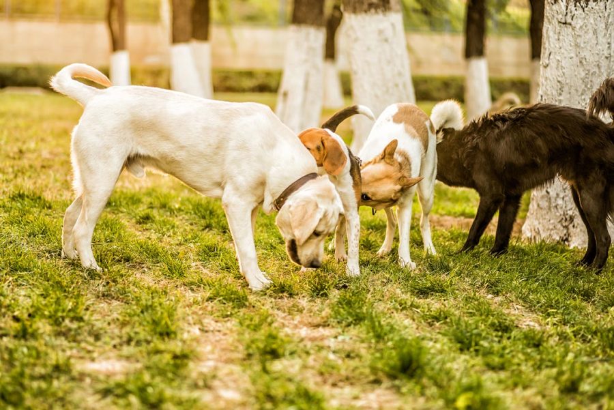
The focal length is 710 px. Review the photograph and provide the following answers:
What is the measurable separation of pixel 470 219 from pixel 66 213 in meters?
4.42

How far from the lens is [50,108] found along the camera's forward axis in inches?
688

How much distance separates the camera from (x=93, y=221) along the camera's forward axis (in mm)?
4758

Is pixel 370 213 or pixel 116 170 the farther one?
pixel 370 213

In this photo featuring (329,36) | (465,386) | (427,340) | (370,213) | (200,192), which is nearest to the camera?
(465,386)

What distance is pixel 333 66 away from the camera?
70.4ft

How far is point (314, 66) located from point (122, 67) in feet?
19.3

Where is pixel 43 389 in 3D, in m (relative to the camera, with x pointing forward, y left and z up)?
(3.16, 1.18, -0.83)

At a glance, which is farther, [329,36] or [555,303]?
[329,36]

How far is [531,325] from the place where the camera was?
4438 mm

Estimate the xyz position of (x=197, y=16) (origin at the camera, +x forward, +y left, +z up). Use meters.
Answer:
(16.44, 2.54, 4.39)

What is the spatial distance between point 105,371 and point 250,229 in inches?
61.5

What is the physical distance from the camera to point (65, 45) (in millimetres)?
27375

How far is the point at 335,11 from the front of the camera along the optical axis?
19.7 metres

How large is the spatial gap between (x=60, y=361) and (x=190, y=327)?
0.83 metres

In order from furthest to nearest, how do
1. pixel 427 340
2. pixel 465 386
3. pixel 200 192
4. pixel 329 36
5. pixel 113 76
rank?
pixel 329 36 → pixel 113 76 → pixel 200 192 → pixel 427 340 → pixel 465 386

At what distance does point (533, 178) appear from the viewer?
222 inches

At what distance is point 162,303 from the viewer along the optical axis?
428 centimetres

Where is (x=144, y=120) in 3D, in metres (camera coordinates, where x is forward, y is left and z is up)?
(4.68, 1.07, 0.56)

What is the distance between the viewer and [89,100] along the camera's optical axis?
4.73 meters

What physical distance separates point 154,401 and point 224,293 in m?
1.44

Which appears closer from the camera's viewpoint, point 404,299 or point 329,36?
point 404,299

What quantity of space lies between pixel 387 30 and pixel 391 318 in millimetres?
4776
